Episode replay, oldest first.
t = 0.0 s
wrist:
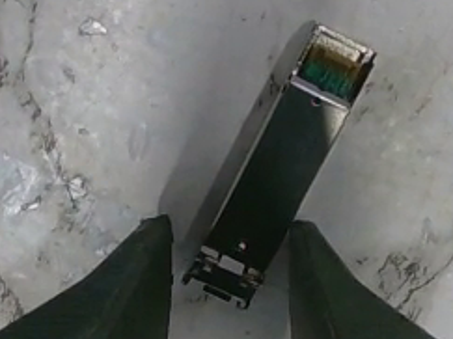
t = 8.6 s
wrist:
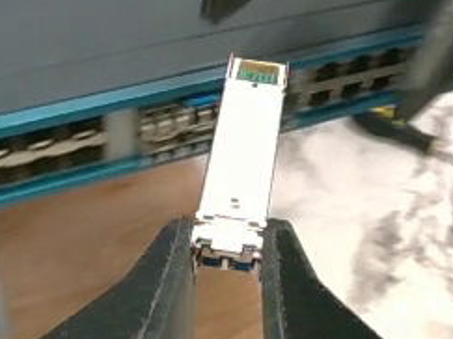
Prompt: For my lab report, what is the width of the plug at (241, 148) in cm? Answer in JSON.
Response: {"result_cm": 1.3}

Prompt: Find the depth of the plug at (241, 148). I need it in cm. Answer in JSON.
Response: {"result_cm": 15.2}

